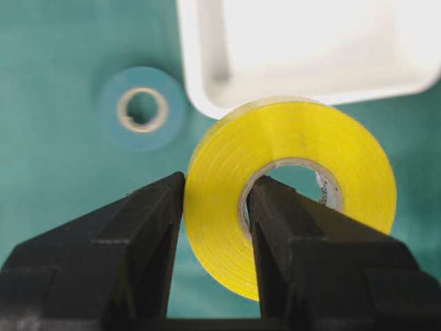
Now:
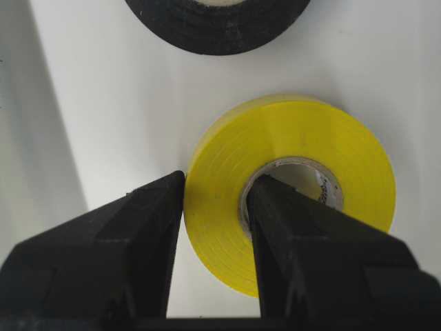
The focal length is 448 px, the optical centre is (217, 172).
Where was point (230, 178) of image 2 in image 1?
moved
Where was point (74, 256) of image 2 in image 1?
on the gripper
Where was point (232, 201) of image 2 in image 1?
moved
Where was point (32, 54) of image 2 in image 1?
out of view
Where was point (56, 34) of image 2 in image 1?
out of view
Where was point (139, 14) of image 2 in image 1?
out of view
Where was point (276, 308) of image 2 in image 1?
on the gripper
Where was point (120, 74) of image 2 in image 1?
out of view
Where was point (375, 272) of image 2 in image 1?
on the gripper
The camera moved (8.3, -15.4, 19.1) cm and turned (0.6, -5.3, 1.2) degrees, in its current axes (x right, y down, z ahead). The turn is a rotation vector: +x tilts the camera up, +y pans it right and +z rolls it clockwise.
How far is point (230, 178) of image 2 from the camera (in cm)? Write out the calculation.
In image 1: it moved, so can't triangulate
Depth: about 14.5 cm
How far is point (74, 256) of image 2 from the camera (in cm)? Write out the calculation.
In image 1: it moves with the camera, so can't triangulate
Depth: about 8.4 cm
